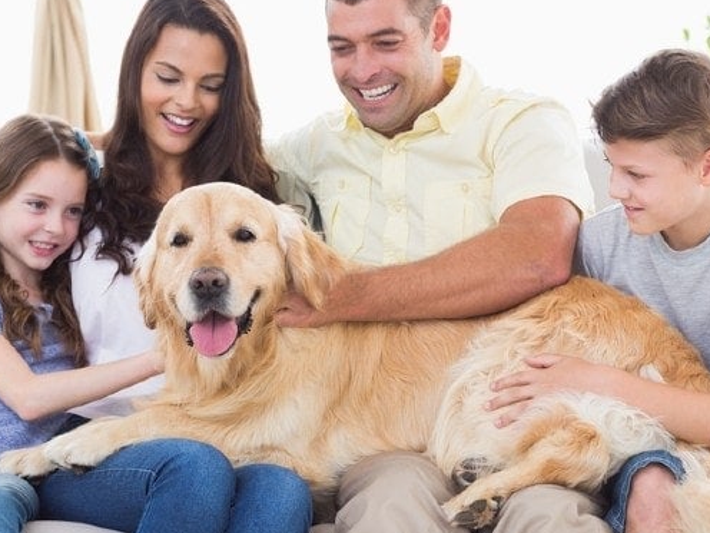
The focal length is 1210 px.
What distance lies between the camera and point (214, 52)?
2480 millimetres

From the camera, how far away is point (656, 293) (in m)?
2.19

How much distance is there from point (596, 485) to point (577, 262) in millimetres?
577

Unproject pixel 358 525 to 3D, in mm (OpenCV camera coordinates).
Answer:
(6, 387, 1821)

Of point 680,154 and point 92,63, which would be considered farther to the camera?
point 92,63

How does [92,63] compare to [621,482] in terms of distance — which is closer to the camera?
[621,482]

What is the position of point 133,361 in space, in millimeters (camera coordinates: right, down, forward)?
(-392, 169, 2159)

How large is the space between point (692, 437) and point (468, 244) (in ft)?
1.81

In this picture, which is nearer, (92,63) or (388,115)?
(388,115)

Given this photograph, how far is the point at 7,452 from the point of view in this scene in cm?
210

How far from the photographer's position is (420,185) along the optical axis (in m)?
2.44

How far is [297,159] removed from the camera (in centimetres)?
266

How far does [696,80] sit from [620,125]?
0.48 feet

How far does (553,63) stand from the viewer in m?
5.31

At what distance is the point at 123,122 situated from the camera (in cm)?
254

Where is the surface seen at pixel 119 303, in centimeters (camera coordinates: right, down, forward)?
(-45, 7, 234)

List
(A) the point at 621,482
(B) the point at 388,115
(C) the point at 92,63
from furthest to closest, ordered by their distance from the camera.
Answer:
(C) the point at 92,63, (B) the point at 388,115, (A) the point at 621,482

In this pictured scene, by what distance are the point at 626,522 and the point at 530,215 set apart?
651mm

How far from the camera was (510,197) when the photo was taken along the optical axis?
2322 millimetres

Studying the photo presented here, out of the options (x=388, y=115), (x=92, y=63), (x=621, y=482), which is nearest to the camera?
(x=621, y=482)

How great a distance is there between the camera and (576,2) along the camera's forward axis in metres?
5.27

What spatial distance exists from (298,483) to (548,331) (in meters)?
0.55

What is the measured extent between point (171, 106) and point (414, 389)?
78cm
